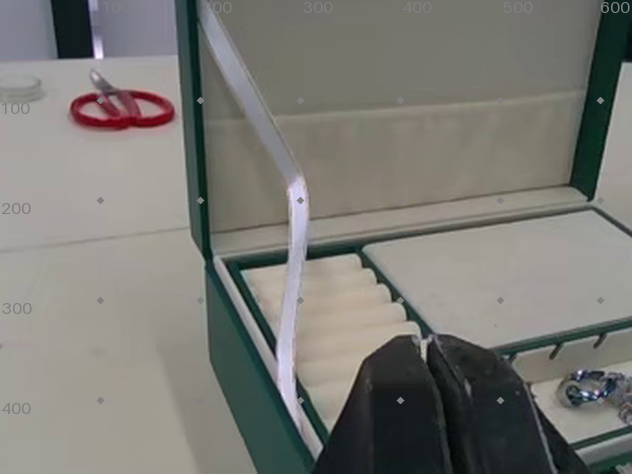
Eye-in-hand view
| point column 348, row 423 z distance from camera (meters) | 0.074 |
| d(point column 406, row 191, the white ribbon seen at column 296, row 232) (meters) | 0.107 |
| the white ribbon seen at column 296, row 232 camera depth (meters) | 0.299 |
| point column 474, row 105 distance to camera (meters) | 0.373 |
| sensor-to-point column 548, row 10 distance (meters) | 0.359 |
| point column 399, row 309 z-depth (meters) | 0.306 |
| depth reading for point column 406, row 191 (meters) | 0.387 |
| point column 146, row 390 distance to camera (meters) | 0.337 |
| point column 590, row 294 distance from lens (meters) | 0.323 |
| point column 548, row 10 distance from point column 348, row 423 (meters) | 0.333 |
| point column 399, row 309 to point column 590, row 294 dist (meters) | 0.091 |
